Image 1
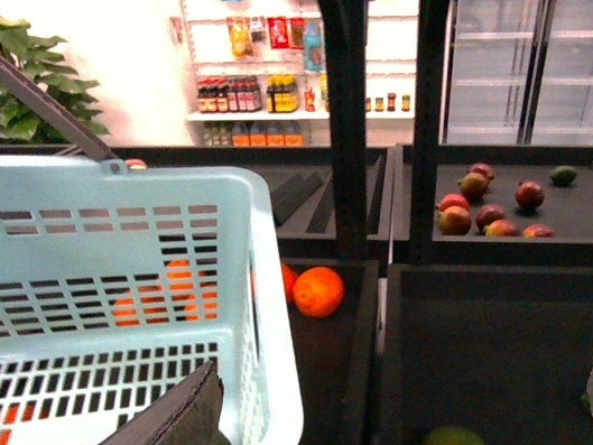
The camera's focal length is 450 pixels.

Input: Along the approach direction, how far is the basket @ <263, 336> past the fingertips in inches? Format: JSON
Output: {"result_in": 5.4}
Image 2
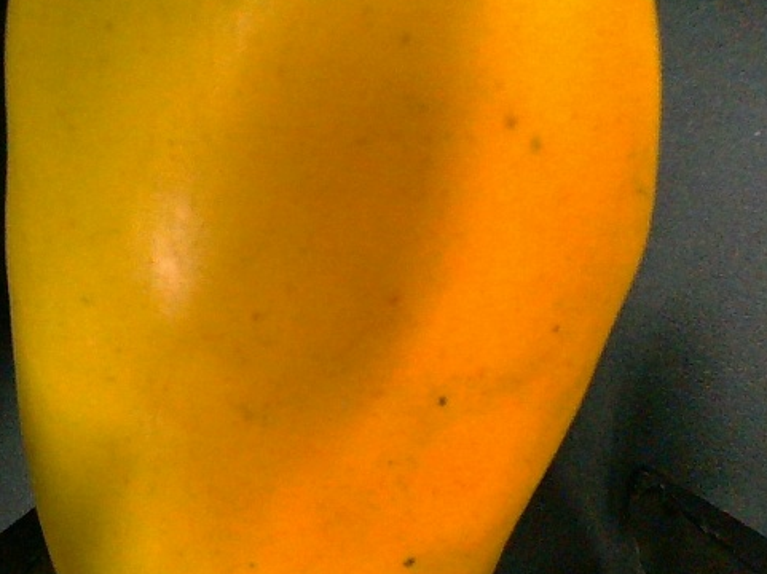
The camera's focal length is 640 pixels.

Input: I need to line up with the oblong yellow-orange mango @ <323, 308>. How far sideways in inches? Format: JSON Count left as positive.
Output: {"left_in": 0.2}
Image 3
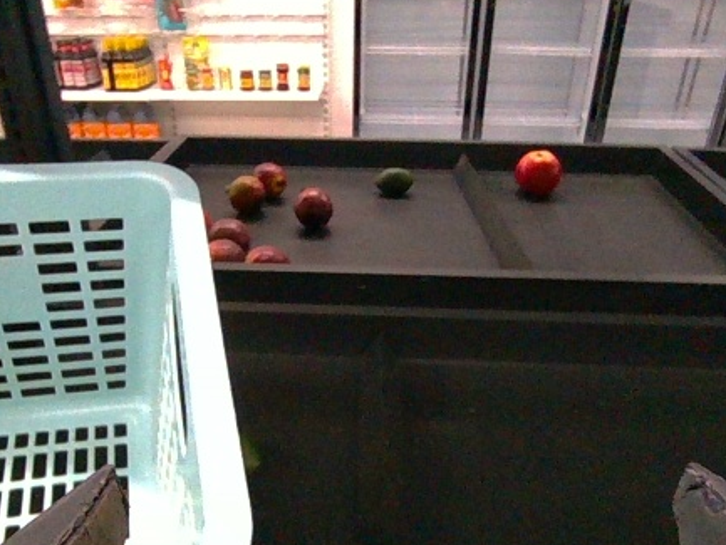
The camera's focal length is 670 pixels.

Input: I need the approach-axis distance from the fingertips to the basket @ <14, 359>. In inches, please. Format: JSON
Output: {"result_in": 12.0}
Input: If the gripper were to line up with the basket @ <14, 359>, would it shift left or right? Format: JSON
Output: {"result": "left"}
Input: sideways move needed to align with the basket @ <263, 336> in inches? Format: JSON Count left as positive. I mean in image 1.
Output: {"left_in": 2.6}
